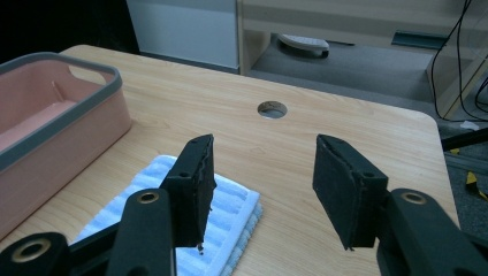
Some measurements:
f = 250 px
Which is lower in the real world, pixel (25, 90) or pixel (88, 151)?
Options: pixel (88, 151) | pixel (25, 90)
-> pixel (88, 151)
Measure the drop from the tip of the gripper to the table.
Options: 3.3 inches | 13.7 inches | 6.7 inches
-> 6.7 inches
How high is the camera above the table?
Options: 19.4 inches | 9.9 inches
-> 9.9 inches
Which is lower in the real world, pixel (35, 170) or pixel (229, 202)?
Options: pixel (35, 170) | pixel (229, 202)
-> pixel (229, 202)
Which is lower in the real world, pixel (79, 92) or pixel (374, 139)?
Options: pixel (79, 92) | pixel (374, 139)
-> pixel (374, 139)
